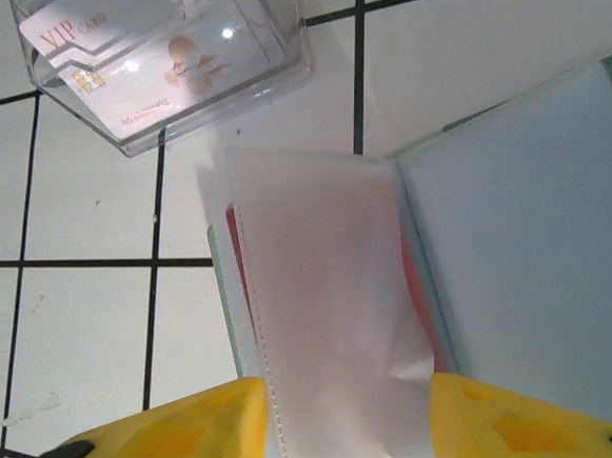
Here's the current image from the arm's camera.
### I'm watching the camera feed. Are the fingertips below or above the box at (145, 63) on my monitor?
below

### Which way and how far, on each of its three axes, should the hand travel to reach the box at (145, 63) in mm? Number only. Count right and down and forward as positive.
[-80, -63, 115]

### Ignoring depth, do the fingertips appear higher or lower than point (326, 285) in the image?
lower

